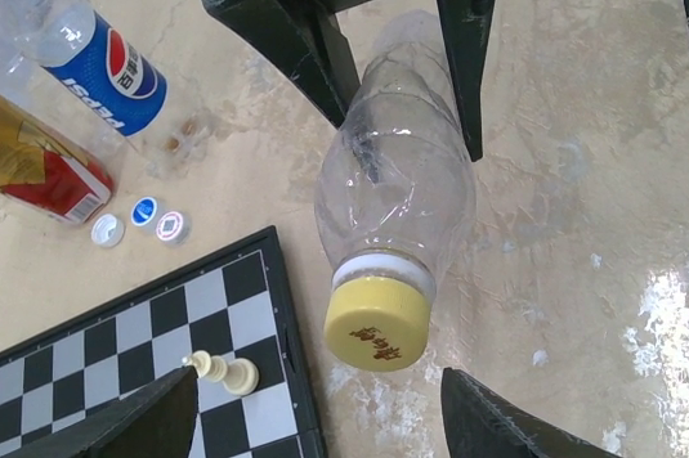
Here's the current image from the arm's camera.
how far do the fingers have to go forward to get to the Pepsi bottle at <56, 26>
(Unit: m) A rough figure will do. approx. 0.28 m
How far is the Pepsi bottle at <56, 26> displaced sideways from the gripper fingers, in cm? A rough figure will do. left 19 cm
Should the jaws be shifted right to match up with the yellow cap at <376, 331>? yep
